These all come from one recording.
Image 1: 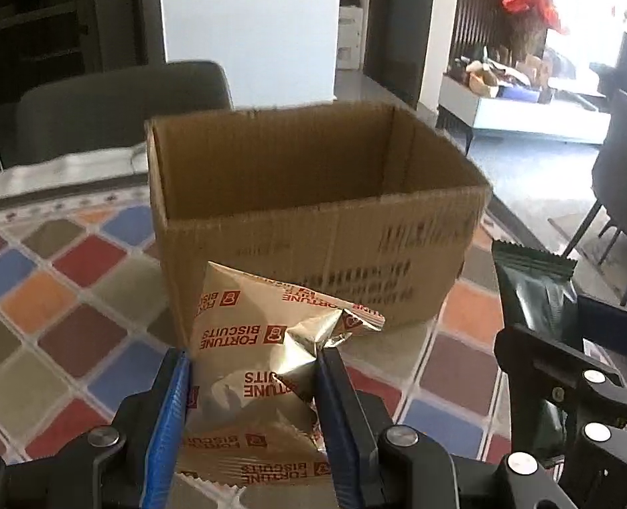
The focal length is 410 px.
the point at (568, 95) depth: 2535 mm.
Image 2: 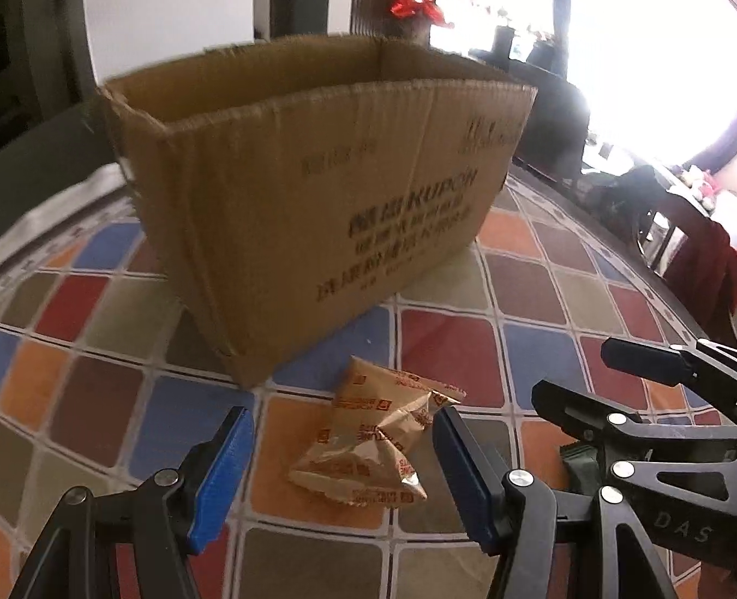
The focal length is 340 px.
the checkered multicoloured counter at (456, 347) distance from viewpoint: 214 mm.
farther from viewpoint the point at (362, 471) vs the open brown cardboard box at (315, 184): The point at (362, 471).
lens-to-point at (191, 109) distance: 169 mm.
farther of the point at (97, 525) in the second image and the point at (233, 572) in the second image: The point at (233, 572) in the second image.
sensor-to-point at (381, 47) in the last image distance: 234 mm.
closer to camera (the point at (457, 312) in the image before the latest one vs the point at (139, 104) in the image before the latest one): The point at (457, 312) in the image before the latest one.
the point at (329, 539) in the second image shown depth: 131 mm.
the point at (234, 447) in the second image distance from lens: 88 mm.
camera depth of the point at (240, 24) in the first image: 1176 mm.
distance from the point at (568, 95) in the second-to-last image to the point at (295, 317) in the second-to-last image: 3352 mm.
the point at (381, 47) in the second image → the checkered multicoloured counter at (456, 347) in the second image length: 257 mm.
